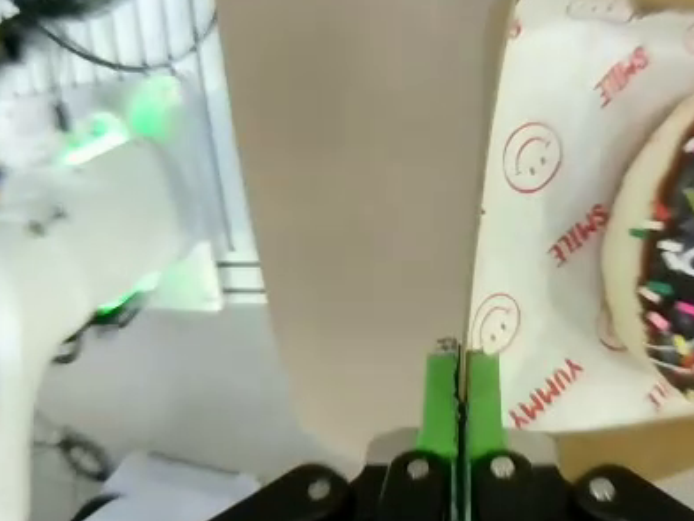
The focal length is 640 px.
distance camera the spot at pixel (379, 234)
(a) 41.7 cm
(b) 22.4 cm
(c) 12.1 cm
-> (a) 41.7 cm
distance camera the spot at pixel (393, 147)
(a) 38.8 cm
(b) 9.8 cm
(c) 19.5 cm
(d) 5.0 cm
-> (a) 38.8 cm
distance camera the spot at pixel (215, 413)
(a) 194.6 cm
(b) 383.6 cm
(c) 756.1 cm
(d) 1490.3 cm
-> (a) 194.6 cm
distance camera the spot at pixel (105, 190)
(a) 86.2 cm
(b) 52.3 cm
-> (b) 52.3 cm
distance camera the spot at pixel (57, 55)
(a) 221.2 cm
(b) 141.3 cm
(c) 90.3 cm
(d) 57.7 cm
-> (d) 57.7 cm
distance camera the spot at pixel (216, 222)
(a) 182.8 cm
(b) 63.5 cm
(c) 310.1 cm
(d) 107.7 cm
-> (b) 63.5 cm
